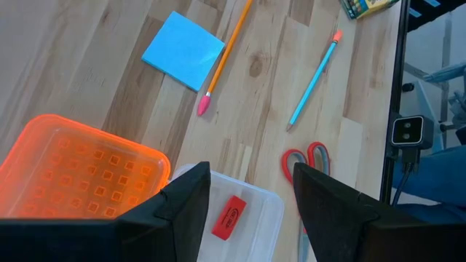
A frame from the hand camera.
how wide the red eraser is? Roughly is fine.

around 2 centimetres

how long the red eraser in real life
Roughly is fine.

around 5 centimetres

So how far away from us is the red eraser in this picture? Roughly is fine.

around 28 centimetres

